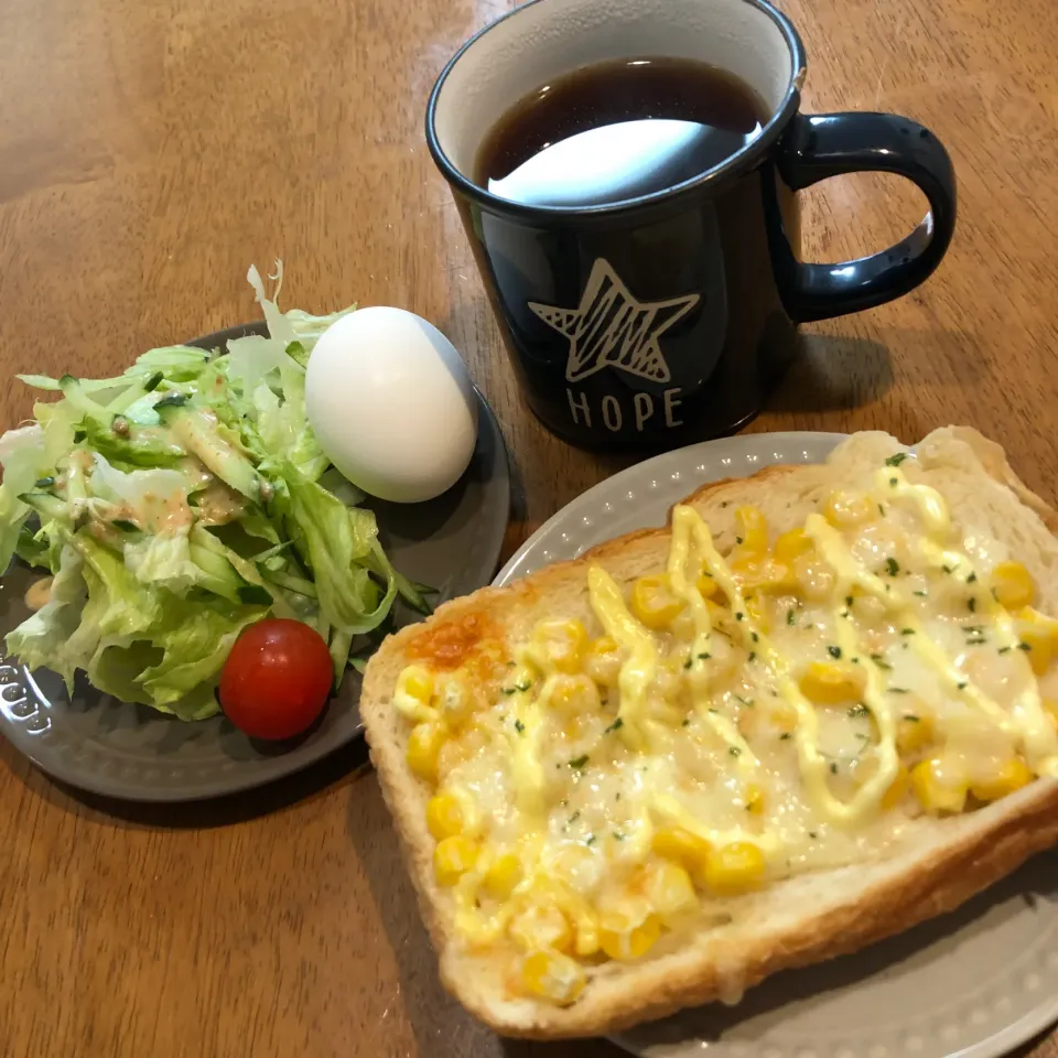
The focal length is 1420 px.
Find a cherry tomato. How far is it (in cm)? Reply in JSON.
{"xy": [276, 679], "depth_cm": 35.1}
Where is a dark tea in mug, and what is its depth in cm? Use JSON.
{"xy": [618, 131], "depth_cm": 37.1}
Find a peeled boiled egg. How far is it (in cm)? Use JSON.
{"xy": [391, 405], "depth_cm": 37.7}
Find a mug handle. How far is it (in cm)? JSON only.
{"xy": [870, 154], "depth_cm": 33.3}
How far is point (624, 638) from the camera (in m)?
0.33
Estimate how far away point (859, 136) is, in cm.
33.4
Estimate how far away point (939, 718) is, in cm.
31.1
